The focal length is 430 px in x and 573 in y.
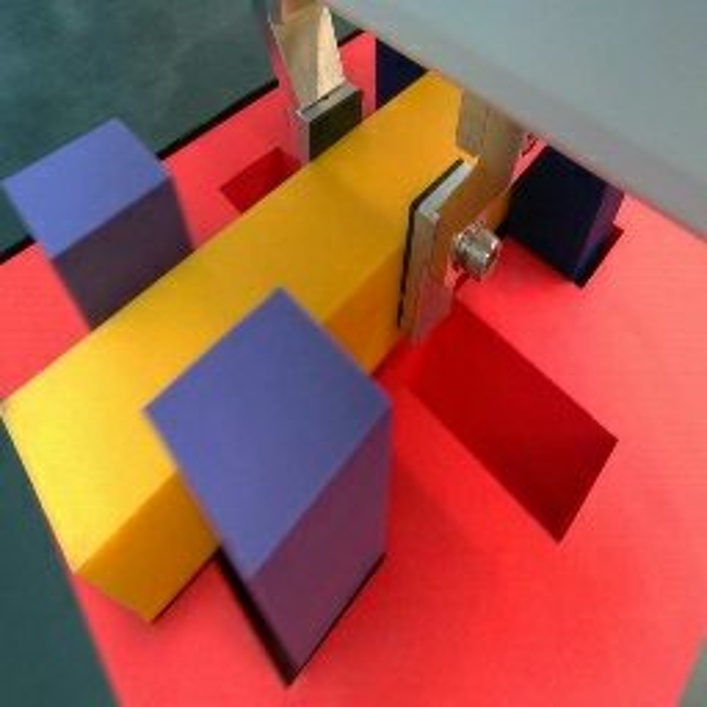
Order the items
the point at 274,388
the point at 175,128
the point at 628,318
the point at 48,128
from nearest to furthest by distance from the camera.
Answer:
the point at 274,388
the point at 628,318
the point at 48,128
the point at 175,128

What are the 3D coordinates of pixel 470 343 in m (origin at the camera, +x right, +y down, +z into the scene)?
(0.046, -0.003, 0.158)

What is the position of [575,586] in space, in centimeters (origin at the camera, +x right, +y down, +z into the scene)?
(5.8, 4.4, 10.8)

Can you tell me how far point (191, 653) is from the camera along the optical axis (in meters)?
0.103

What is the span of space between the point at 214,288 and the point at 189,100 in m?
0.235

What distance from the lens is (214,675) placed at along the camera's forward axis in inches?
3.94

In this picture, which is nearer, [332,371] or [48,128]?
[332,371]

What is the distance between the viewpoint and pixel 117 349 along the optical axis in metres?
0.097

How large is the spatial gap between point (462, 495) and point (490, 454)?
6.2 cm

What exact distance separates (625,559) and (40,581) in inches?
7.93

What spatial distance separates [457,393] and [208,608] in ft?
0.363

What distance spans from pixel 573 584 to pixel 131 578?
10.4cm

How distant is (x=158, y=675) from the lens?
10.1cm

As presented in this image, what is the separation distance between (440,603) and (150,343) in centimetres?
8.4

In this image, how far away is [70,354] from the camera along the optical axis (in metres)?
0.096

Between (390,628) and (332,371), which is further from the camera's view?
(390,628)

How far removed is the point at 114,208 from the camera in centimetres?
9.9

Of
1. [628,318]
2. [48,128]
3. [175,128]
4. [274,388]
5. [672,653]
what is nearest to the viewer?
[274,388]

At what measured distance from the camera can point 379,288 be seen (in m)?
0.116

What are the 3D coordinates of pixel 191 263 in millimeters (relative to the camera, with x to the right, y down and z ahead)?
(-39, -18, 109)

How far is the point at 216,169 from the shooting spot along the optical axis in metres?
0.196

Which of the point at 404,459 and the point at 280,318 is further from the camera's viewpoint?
the point at 404,459

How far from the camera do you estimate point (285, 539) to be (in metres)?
0.061
